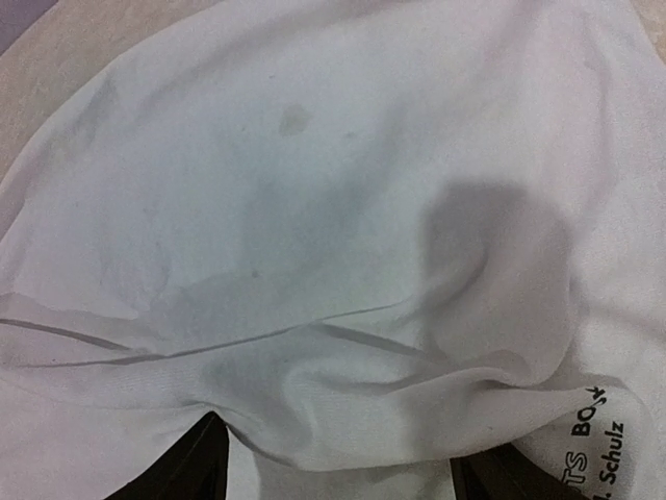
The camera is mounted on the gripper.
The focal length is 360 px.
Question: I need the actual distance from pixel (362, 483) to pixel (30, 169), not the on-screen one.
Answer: approximately 9 in

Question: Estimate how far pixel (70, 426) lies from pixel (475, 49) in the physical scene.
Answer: approximately 10 in

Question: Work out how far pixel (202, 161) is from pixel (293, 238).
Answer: approximately 2 in

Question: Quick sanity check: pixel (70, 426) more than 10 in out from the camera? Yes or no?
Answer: no

